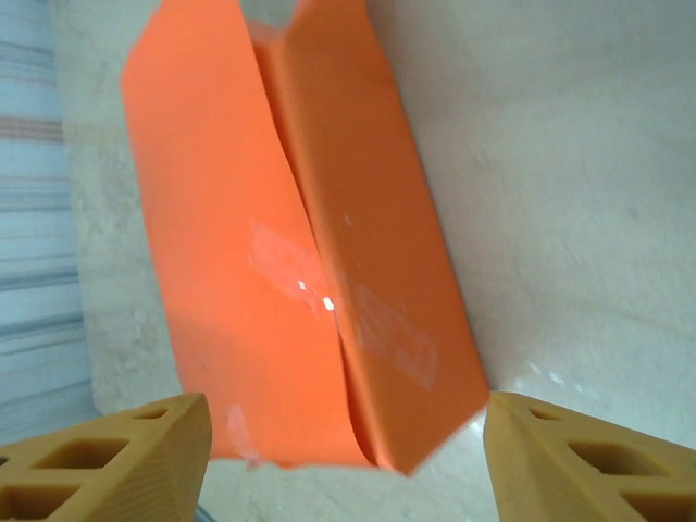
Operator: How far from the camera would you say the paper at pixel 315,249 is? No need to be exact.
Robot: Relative to the camera, the paper at pixel 315,249 sits at a depth of 0.14 meters.
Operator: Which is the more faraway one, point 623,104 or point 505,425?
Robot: In terms of distance to the camera, between point 623,104 and point 505,425 the larger belongs to point 623,104.
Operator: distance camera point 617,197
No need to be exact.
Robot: Point 617,197 has a depth from the camera of 0.14 meters.
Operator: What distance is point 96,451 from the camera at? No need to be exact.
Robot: Along the camera's viewing axis, point 96,451 is 0.07 meters out.
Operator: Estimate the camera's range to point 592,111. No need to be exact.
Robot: Point 592,111 sits 0.15 meters from the camera.
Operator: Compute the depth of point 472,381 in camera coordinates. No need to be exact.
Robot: Relative to the camera, point 472,381 sits at a depth of 0.17 meters.
